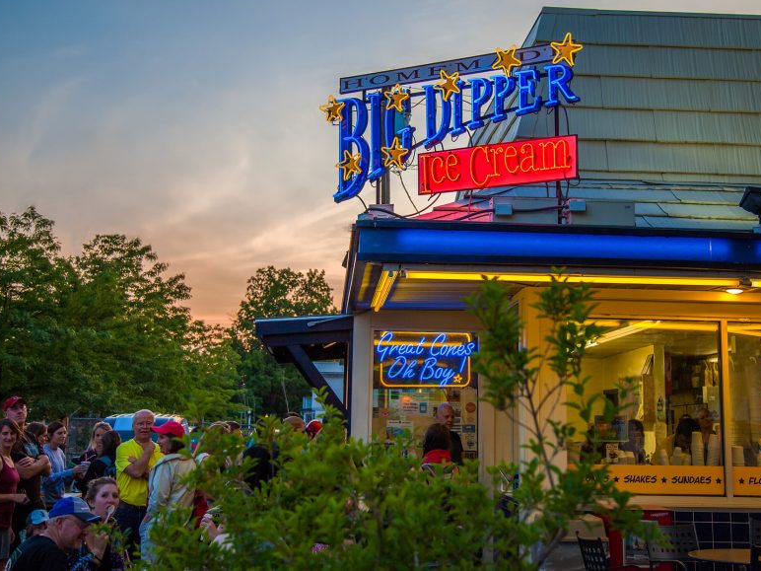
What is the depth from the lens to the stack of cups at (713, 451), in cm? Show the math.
Opposite edges: (715, 433), (713, 465)
True size parallel to the image plane ≈ 32.5 cm
Apparent size = √((715 - 713)² + (465 - 433)²) = 32 px
Focal length ≈ 910 px
Depth = focal length · true size / apparent size = 910 · 32.5 / 32 = 924.2 cm
